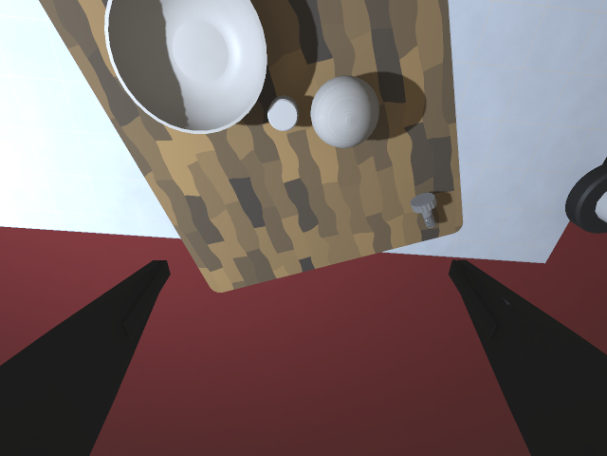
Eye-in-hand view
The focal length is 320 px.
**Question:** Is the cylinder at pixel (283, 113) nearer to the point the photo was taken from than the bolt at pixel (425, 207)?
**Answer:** Yes.

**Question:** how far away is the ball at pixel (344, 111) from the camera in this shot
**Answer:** 11.1 inches.

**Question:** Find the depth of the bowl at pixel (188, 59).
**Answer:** 12.4 inches.

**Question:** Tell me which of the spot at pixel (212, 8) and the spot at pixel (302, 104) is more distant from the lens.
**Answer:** The spot at pixel (302, 104).

